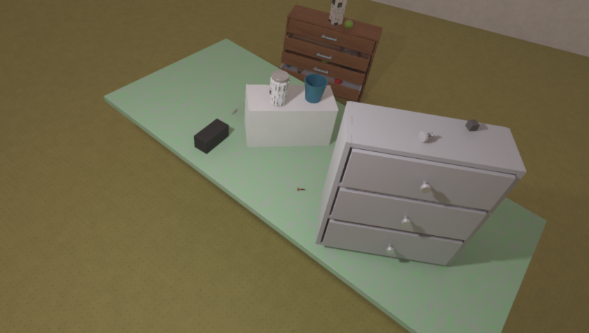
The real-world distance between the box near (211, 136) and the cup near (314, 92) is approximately 0.44 m.
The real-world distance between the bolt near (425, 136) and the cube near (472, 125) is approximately 0.16 m.
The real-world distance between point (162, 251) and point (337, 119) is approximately 1.14 m.
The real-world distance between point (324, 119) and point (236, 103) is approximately 0.46 m.
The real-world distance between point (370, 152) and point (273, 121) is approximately 0.62 m.
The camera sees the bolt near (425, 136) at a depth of 1.02 m.
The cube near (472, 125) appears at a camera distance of 1.08 m.
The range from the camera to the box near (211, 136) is 1.57 m.
